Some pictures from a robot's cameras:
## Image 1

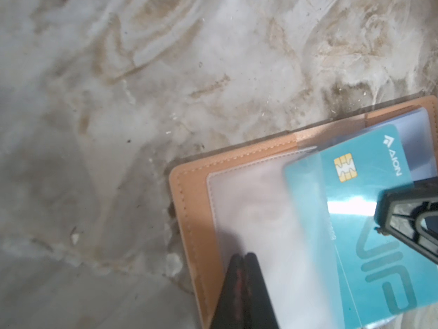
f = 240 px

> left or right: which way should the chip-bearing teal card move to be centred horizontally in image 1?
left
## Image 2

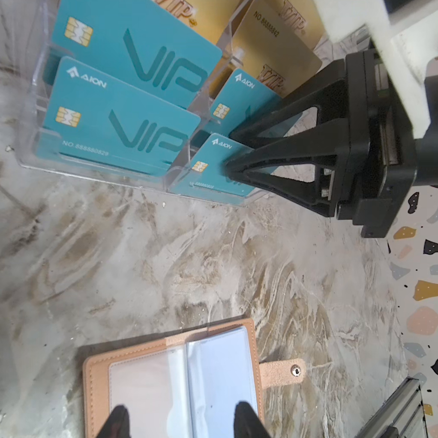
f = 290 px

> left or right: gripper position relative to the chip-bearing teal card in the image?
right
